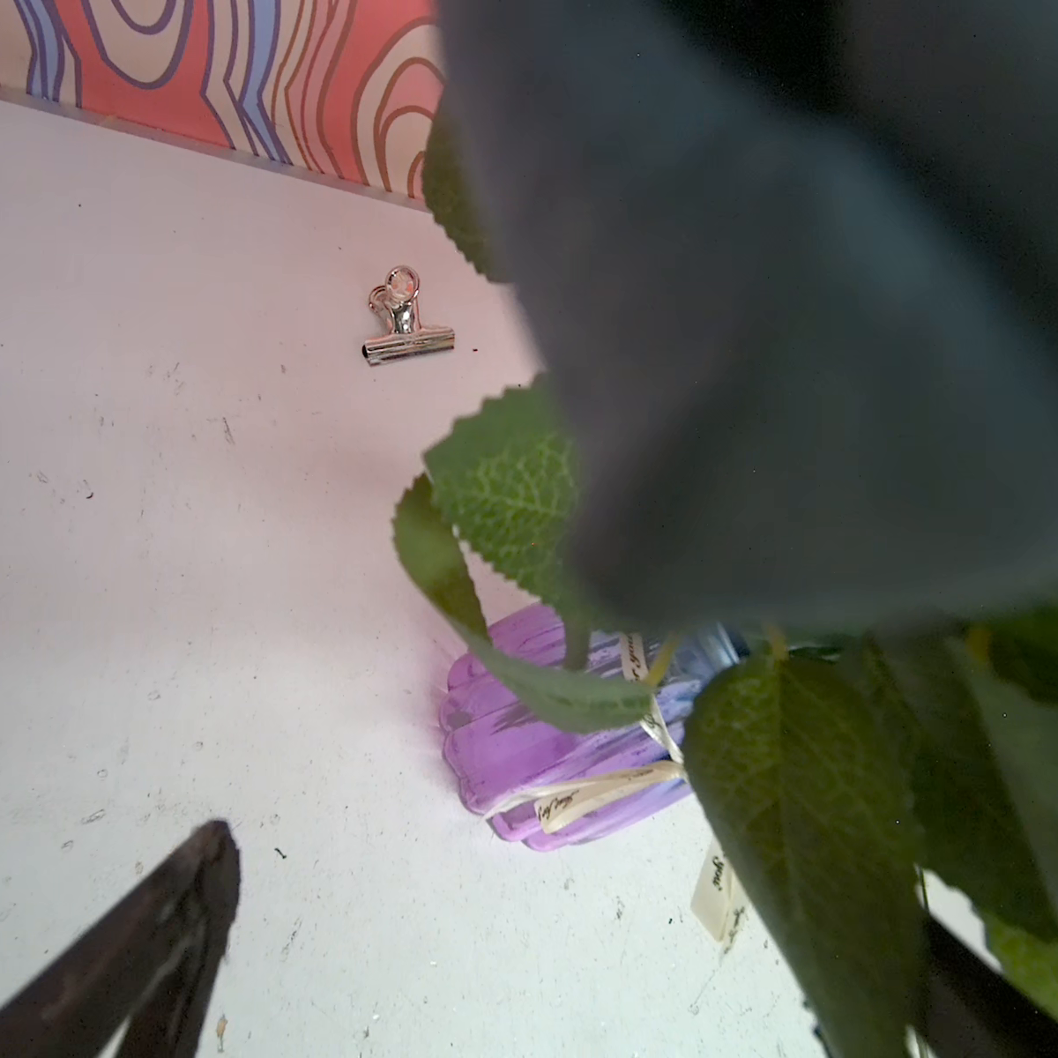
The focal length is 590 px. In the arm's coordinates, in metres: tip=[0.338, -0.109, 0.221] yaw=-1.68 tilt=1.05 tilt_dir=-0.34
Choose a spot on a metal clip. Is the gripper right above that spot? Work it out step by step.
Metal clip: pixel (409, 339)
Where the gripper would land: (327, 878)
Offset right in the picture ≈ 0.007 m
Offset up in the picture ≈ 0.297 m
Picture right, in the arm's axes = (cos(yaw), sin(yaw)) = (cos(-1.68), sin(-1.68)) = (-0.109, -0.994)
Picture up, in the arm's axes = (-sin(yaw), cos(yaw)) = (0.994, -0.109)
Move = offset right * picture right + offset up * picture up = 0.007 * (-0.109, -0.994) + 0.297 * (0.994, -0.109) = (0.294, -0.039) m
Target = tip + move = (0.338, -0.109) + (0.294, -0.039) = (0.632, -0.148) m
Length of the move = sqrt(0.294^2 + (-0.039)^2) = 0.297 m
Lined up (within 0.02 m)? 0.297 >= 0.02, so no
